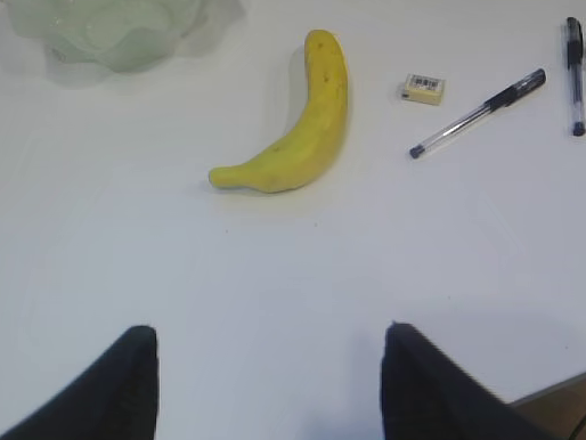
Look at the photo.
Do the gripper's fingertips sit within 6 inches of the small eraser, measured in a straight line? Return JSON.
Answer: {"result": false}
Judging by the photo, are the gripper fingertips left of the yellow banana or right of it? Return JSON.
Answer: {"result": "left"}
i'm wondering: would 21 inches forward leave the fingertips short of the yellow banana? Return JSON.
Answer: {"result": false}
